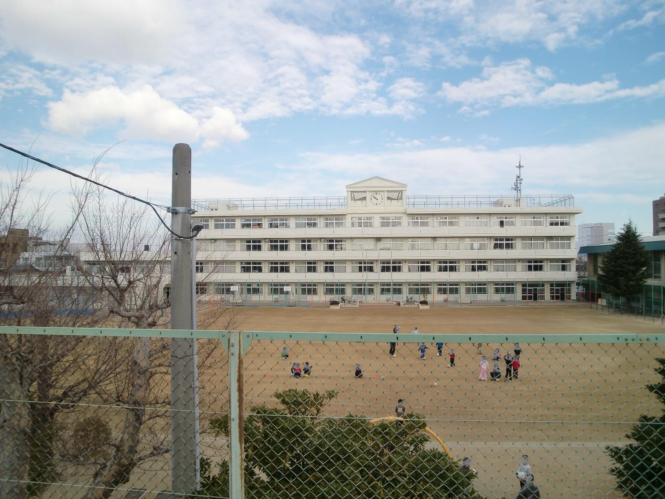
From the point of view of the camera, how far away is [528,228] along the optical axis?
32375 millimetres

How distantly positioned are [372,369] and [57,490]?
10.6 meters

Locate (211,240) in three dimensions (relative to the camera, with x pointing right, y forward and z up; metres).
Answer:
(-9.45, 32.28, 0.66)

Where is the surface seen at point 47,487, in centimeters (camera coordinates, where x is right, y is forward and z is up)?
(-191, 277, -159)

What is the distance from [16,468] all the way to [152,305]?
3147 mm

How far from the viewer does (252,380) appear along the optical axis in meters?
10.2

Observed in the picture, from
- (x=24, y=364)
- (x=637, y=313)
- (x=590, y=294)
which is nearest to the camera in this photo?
(x=24, y=364)

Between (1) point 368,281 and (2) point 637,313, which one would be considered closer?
(2) point 637,313

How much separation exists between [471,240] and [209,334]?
33.3 metres

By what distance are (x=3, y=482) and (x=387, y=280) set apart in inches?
1218

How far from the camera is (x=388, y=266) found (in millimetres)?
33188

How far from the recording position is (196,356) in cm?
263

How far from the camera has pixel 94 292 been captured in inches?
196

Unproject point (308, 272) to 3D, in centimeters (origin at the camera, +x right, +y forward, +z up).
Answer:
(-194, 3362, -187)

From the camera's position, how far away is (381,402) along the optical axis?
9.79 m

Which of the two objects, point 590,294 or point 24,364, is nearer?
point 24,364

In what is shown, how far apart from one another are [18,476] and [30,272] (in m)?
2.16

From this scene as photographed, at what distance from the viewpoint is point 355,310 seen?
28797 millimetres

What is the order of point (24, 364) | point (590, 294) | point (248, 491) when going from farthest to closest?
point (590, 294)
point (24, 364)
point (248, 491)

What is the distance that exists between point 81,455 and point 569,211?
118 ft

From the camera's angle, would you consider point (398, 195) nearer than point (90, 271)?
No

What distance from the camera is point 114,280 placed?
5.62 m

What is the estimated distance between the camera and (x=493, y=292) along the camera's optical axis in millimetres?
32812
